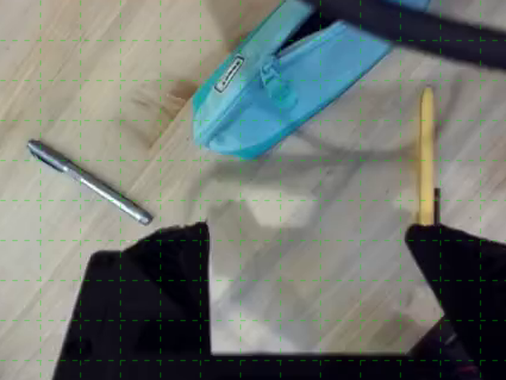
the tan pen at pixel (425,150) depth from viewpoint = 0.374 m
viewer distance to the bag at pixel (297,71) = 0.312 m
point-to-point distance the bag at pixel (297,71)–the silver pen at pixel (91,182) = 0.218 m
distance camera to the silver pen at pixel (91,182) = 0.400 m
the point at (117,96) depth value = 0.402 m
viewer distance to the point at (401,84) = 0.381 m
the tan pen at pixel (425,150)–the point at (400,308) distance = 0.134 m
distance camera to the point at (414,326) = 0.379 m
